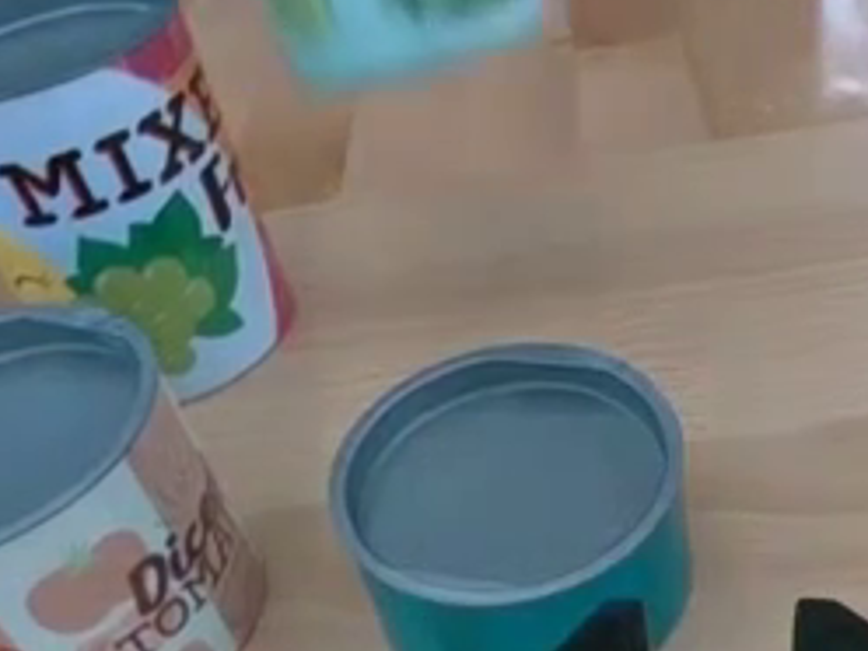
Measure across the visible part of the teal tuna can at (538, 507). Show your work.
Real size ≈ 6.0 cm
Endpoints: (362, 573), (683, 453)
Apparent size = √((683 − 362)² + (573 − 453)²) = 343 px
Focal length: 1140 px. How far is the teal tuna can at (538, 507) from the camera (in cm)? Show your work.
Distance from the camera = focal length × real size / apparent size = 1140 × 6.0 / 343 = 19.9 cm
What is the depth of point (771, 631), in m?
0.212
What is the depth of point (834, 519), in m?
0.230
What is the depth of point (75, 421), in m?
0.201
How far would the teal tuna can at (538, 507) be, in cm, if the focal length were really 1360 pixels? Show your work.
Distance from the camera = focal length × real size / apparent size = 1360 × 6.0 / 343 = 23.8 cm
